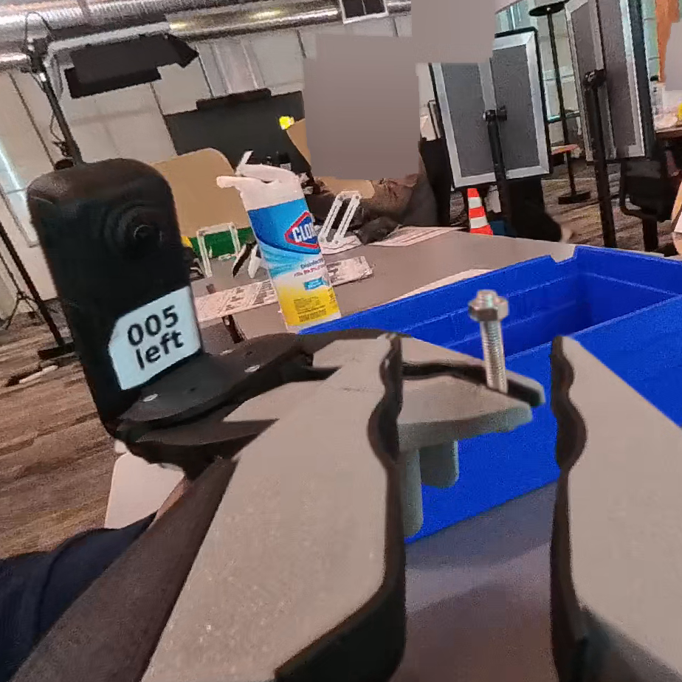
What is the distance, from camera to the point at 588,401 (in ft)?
0.33

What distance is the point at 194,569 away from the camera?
79 mm

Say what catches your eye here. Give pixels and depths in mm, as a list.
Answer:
- wipes bottle (292, 255): 883 mm
- blue bin (629, 339): 343 mm
- bolt (491, 351): 169 mm

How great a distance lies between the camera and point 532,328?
0.55 metres

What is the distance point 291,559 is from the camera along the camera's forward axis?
78mm

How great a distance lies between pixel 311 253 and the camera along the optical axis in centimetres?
89.1

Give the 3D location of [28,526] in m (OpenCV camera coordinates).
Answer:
(-1.113, 0.714, 2.495)

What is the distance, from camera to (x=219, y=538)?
0.08 m

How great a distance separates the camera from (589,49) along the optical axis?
1130 millimetres

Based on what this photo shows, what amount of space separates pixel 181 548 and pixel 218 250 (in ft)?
6.68

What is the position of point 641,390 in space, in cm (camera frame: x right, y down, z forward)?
(20.1, 3.3, 36.1)

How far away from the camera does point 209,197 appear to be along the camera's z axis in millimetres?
1954
